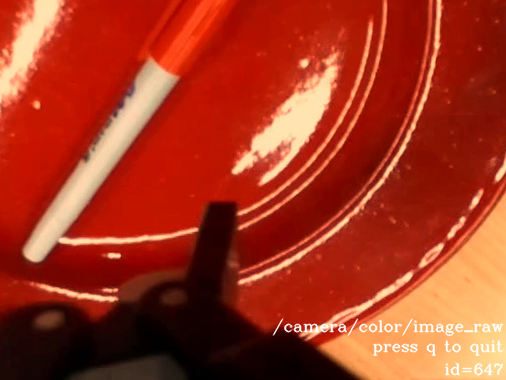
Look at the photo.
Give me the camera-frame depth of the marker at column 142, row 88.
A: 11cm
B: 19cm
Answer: B
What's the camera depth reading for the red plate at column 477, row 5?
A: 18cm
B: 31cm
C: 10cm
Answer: A
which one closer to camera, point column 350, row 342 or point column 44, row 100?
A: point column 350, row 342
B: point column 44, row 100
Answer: B
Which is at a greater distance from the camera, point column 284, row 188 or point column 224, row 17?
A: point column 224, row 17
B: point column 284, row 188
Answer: B
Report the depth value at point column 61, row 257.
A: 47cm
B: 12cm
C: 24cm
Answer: C
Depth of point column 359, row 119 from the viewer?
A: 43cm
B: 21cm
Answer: B
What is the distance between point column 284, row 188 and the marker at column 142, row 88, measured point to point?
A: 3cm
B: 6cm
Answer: B
